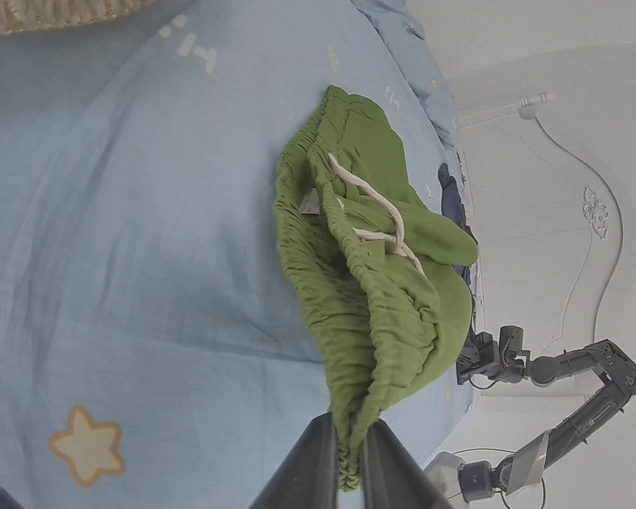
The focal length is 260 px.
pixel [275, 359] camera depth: 0.169 m
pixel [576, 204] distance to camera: 0.713 m
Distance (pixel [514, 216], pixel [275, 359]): 1.125 m
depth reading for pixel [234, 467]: 0.124 m
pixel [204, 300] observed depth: 0.141 m
